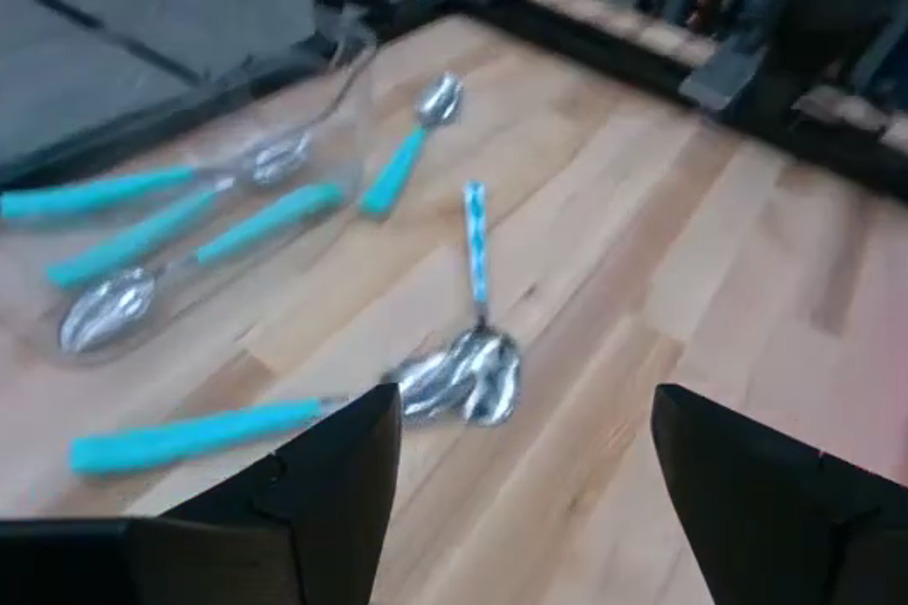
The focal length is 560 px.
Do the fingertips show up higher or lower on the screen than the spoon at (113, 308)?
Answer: lower
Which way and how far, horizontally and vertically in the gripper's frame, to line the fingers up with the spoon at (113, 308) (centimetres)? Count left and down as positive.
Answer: +21.3, +4.6
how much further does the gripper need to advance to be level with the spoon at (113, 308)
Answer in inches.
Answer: 7.5
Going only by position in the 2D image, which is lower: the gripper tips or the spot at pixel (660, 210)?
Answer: the gripper tips
